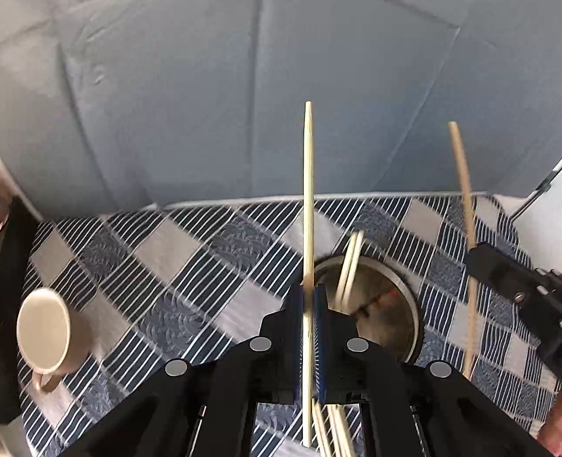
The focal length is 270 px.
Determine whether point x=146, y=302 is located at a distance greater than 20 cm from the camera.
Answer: Yep.
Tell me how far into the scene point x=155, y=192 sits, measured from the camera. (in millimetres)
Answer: 324 mm.
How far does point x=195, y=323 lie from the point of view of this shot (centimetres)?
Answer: 30.6 cm.
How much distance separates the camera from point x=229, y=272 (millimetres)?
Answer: 347 mm.
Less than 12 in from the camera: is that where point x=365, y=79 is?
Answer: Yep.
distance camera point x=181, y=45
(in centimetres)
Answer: 18.1 cm.
